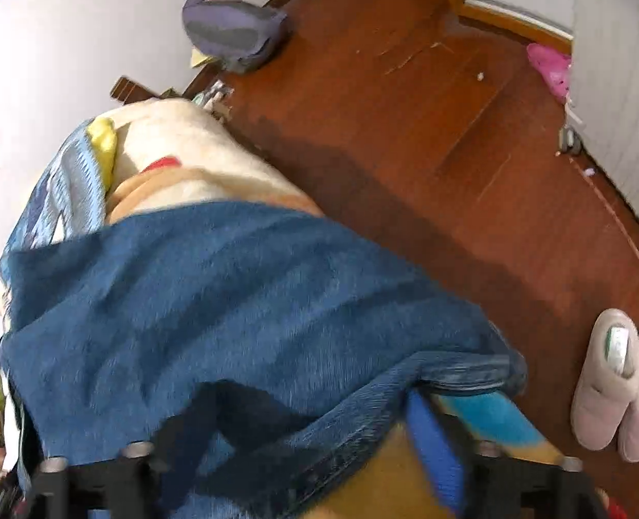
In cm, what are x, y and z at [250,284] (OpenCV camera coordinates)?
(-2.8, 1.0, 12.5)

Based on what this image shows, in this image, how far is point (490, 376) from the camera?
0.329 ft

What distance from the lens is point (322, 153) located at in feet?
2.726

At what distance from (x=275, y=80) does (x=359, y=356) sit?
1186 mm

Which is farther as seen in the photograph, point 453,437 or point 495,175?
point 495,175

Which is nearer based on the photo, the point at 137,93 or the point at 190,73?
the point at 137,93

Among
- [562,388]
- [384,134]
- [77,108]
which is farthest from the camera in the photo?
[77,108]

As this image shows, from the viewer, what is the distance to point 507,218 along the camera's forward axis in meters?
0.555

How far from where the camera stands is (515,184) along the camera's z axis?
1.835 feet

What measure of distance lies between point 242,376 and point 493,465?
8.5 cm

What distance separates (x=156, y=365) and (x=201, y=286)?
0.037 metres

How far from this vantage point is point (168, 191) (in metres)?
0.187

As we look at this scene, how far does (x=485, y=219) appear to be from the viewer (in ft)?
1.897

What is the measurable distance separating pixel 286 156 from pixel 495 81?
0.629 meters

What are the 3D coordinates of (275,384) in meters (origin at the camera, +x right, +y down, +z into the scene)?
(-0.015, 0.042, 0.100)

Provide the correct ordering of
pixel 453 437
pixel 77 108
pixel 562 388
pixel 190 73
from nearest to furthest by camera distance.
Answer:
pixel 453 437 < pixel 562 388 < pixel 77 108 < pixel 190 73

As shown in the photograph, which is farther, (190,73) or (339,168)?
(190,73)

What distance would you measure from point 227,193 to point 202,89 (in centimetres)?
145.7

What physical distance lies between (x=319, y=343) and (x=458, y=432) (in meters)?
0.055

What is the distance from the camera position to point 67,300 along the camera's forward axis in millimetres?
116

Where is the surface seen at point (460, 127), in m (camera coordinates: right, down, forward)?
(0.330, -0.323, 0.650)

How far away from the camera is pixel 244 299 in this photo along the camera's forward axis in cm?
12.3

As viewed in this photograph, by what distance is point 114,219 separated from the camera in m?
0.190
